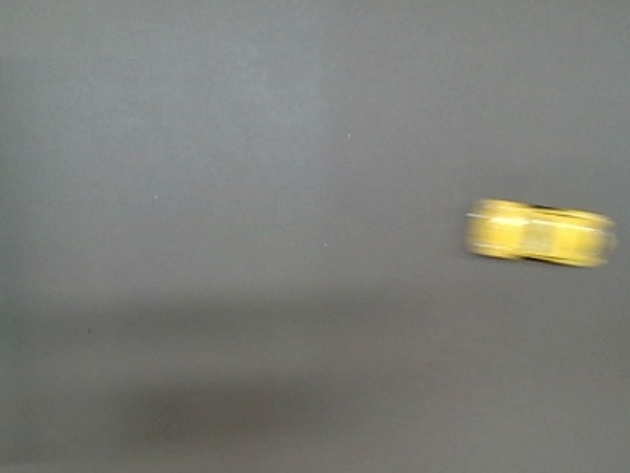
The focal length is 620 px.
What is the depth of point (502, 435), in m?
0.566
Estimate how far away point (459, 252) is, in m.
0.528
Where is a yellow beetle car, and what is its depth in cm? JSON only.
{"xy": [504, 228], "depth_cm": 52.0}
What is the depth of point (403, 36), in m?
0.490
